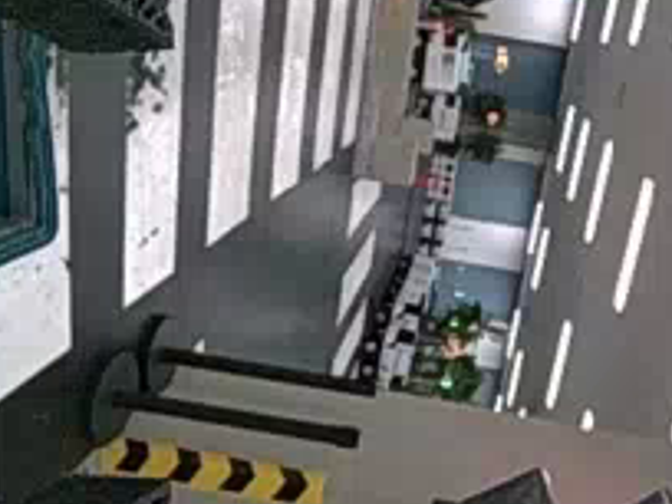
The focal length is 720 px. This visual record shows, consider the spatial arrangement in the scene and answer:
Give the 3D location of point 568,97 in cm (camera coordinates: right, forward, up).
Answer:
(428.0, 1272.5, 286.1)

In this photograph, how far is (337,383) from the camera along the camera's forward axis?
9.288 feet

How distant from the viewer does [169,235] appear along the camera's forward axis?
2.904m

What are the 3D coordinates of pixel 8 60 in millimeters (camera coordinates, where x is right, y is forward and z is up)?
(-164, 391, 97)

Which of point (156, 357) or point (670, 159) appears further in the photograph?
point (670, 159)

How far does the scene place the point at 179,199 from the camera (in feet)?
9.637

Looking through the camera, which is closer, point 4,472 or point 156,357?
point 4,472

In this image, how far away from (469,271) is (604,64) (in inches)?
261.26

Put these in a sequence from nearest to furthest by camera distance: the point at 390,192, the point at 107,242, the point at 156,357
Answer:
the point at 107,242, the point at 156,357, the point at 390,192

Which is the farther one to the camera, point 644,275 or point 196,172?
point 644,275

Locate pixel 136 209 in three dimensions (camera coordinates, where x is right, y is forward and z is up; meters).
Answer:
(-0.675, 2.600, 0.147)

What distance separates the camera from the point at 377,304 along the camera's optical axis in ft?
34.490

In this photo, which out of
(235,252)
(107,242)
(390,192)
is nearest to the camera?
(107,242)

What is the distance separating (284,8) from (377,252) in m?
5.921

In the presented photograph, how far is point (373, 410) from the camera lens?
10.032 feet

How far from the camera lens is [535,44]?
45.253ft

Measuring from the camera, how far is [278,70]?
3.868m

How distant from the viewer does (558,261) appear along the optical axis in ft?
33.735

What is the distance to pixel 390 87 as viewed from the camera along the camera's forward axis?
7.027 metres

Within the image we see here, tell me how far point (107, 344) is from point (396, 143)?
4.575m

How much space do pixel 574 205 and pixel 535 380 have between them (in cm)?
261.3

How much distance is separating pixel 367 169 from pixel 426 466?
436.3 cm

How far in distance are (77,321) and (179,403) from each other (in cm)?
44.8
